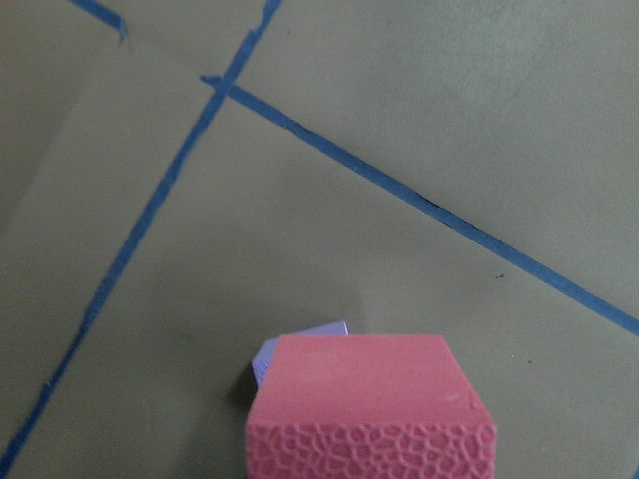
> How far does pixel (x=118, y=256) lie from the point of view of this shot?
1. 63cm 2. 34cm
2. 34cm
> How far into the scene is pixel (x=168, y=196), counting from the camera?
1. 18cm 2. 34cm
2. 34cm
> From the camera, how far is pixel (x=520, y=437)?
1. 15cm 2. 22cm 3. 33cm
3. 33cm
